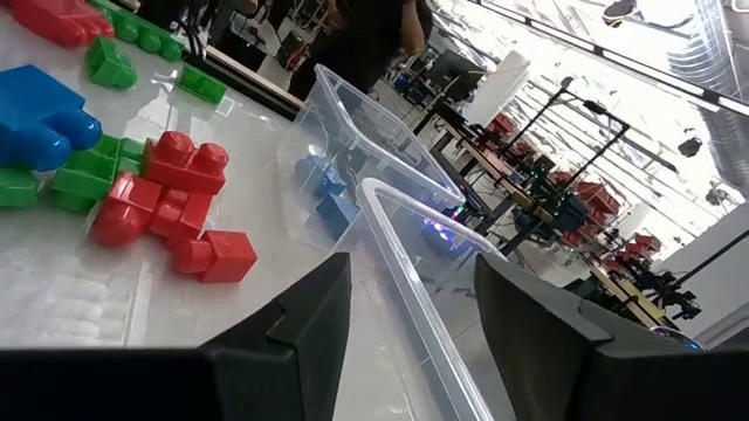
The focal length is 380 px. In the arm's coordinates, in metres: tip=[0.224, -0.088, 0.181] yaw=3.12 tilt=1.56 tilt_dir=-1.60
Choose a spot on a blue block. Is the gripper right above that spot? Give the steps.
Blue block: pixel (48, 129)
Spot straight below the gripper: below the picture
Offset right in the picture ~ -0.182 m
Offset up in the picture ~ 0.145 m
Picture right, in the arm's axes = (cos(yaw), sin(yaw)) = (cos(3.12), sin(3.12)) = (-1.000, 0.022)
Picture up, in the arm's axes = (-sin(yaw), cos(yaw)) = (-0.022, -1.000)
Move = offset right * picture right + offset up * picture up = -0.182 * (-1.000, 0.022) + 0.145 * (-0.022, -1.000) = (0.179, -0.149) m
Goal = tip + move = (0.224, -0.088) + (0.179, -0.149) = (0.403, -0.237) m
Distance to move = sqrt(0.179**2 + (-0.149)**2) = 0.233 m
Lined up (within 0.02 m)? 0.233 >= 0.02, so no
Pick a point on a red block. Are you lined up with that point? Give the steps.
Red block: pixel (185, 167)
Spot straight below the gripper: below the picture
Offset right in the picture ~ -0.119 m
Offset up in the picture ~ 0.219 m
Picture right, in the arm's axes = (cos(yaw), sin(yaw)) = (cos(3.12), sin(3.12)) = (-1.000, 0.022)
Picture up, in the arm's axes = (-sin(yaw), cos(yaw)) = (-0.022, -1.000)
Move = offset right * picture right + offset up * picture up = -0.119 * (-1.000, 0.022) + 0.219 * (-0.022, -1.000) = (0.114, -0.222) m
Goal = tip + move = (0.224, -0.088) + (0.114, -0.222) = (0.338, -0.310) m
Distance to move = sqrt(0.114**2 + (-0.222)**2) = 0.250 m
Lined up (within 0.02 m)? 0.250 >= 0.02, so no
